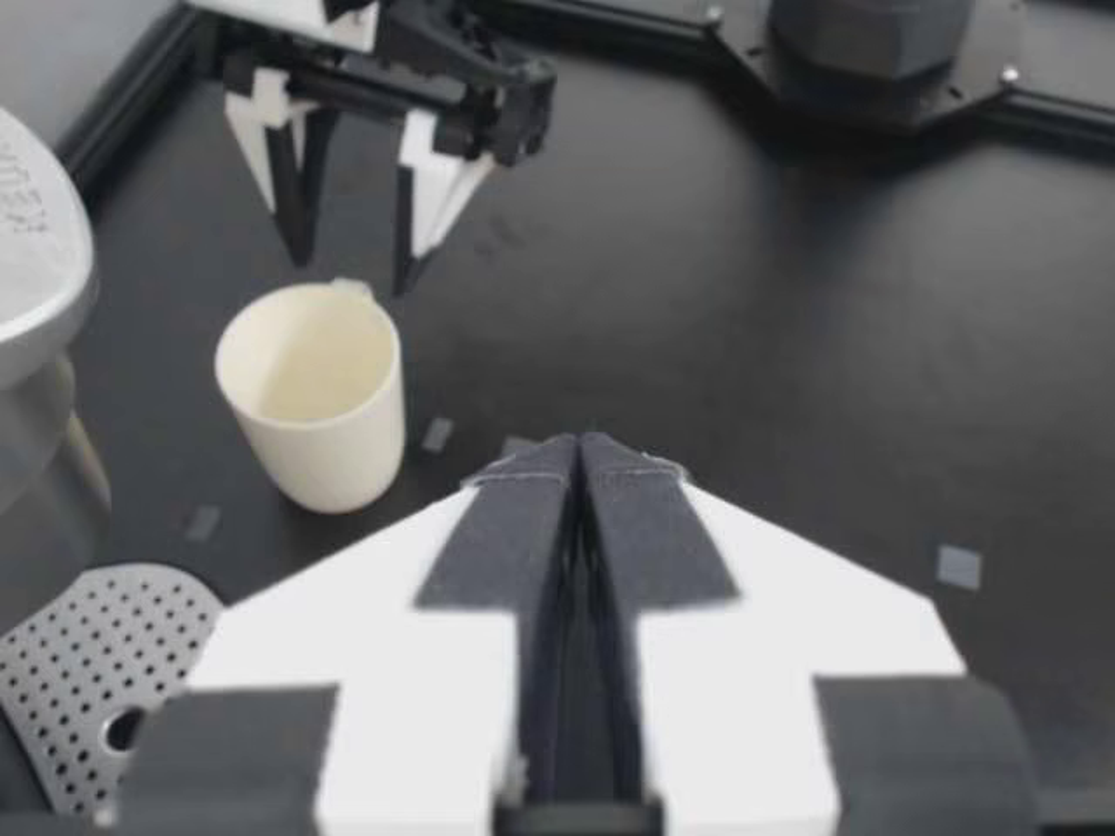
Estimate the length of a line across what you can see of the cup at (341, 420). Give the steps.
Actual span ≈ 10.2 cm
Edge pixels: (272, 293), (381, 494)
Span in pixels = sqrt((381 - 272)^2 + (494 - 293)^2) = 229 px
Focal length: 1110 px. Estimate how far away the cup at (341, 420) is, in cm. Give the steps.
Depth = focal length * actual span / span in pixels = 1110 * 10.2 / 229 = 49.4 cm
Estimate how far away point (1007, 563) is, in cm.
50.0
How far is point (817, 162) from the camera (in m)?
0.637
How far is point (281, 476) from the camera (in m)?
0.481
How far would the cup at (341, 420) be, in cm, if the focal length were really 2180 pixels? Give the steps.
Depth = focal length * actual span / span in pixels = 2180 * 10.2 / 229 = 97.1 cm
